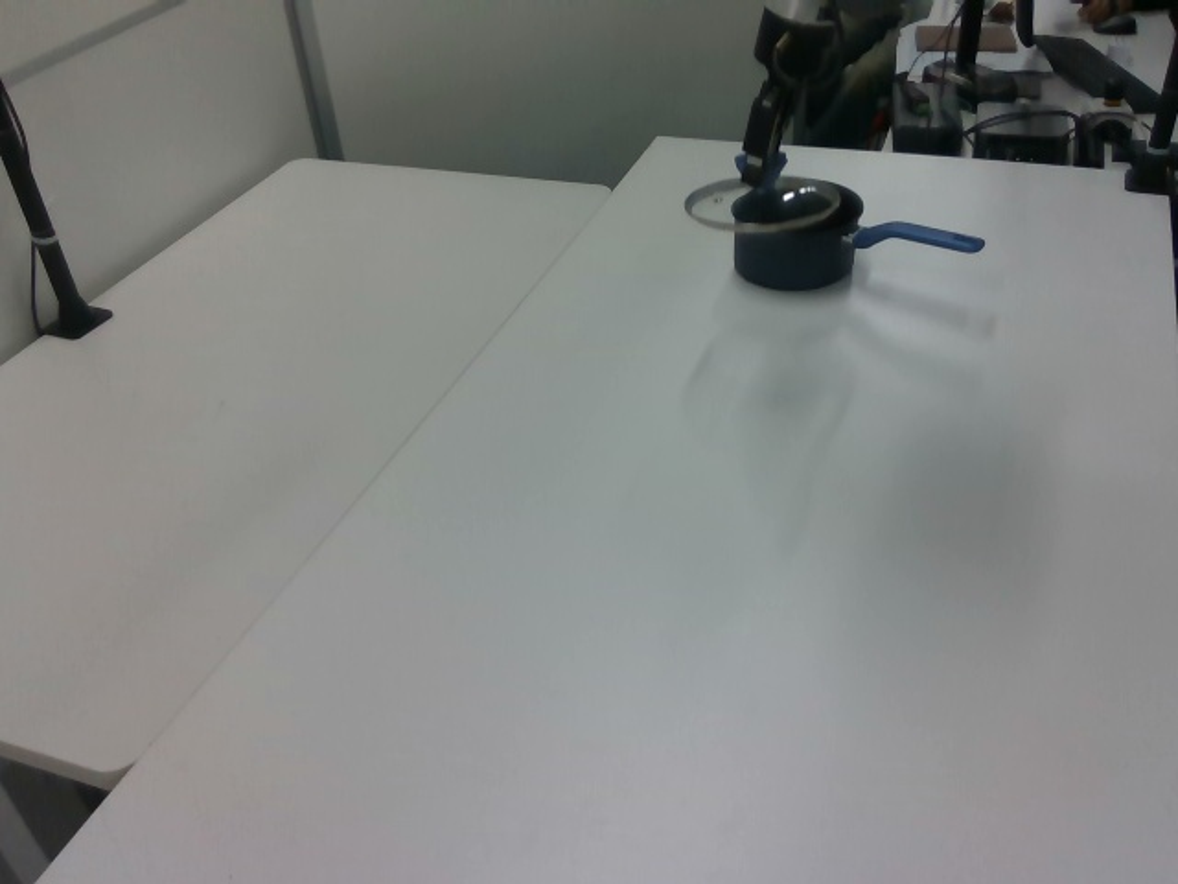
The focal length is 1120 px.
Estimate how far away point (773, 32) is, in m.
1.104
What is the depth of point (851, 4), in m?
0.956
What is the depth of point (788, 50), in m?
1.106
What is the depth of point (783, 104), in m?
1.149
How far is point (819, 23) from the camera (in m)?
1.080
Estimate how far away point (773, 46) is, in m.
1.110
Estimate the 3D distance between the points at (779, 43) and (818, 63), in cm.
4.6
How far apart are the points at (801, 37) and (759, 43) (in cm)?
4.9
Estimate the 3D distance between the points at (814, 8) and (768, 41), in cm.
6.0
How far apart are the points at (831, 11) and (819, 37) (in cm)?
3.0
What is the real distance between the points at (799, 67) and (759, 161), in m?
0.105
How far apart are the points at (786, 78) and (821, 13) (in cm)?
7.2
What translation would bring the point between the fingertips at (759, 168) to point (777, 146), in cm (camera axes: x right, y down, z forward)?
2.2, -2.7, 0.8
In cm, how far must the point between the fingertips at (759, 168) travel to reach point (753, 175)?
4.6
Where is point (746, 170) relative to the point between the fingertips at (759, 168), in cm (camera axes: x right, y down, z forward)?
-2.0, 1.2, -4.1
